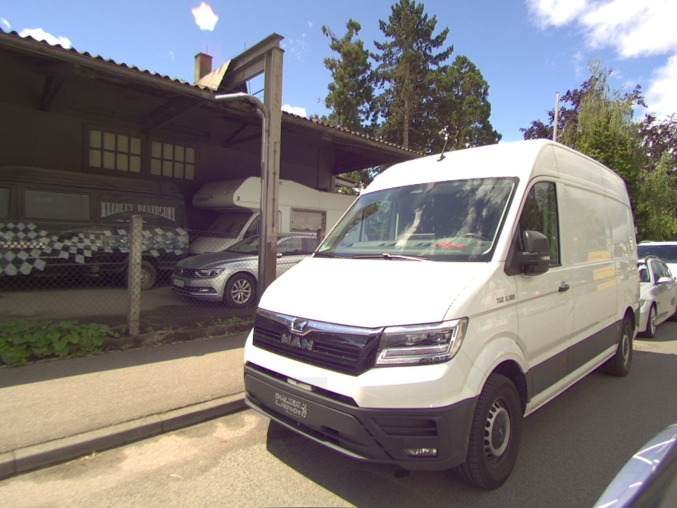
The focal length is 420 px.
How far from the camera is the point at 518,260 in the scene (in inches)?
117

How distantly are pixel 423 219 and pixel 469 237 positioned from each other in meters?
1.64

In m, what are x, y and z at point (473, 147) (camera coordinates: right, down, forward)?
(1.28, -0.97, 4.08)

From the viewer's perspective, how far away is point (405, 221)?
16.6ft

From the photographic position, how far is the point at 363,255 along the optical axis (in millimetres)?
3391

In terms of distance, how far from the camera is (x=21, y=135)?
9485 millimetres

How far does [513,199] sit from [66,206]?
8.36m

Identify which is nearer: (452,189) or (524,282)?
(524,282)

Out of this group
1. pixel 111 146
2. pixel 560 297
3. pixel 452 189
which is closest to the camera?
pixel 560 297

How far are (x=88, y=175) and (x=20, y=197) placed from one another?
134 cm

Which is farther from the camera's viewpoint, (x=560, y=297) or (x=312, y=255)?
(x=312, y=255)

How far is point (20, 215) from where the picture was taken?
24.7 feet

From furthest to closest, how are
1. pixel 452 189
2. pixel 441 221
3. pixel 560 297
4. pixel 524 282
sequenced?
pixel 441 221
pixel 452 189
pixel 560 297
pixel 524 282

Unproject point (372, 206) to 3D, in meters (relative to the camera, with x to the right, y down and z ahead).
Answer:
(0.34, -0.46, 4.30)

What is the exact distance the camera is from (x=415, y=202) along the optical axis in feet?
16.5

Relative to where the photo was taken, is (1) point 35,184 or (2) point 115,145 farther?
(2) point 115,145

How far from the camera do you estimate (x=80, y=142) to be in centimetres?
1038

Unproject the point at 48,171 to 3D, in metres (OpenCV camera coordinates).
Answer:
(-5.79, -1.59, 8.01)

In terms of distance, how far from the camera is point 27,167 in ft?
25.5

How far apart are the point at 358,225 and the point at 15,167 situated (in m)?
7.24

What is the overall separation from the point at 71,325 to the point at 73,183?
388 cm

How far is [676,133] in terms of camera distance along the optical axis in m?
40.4

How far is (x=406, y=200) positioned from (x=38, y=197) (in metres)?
7.20
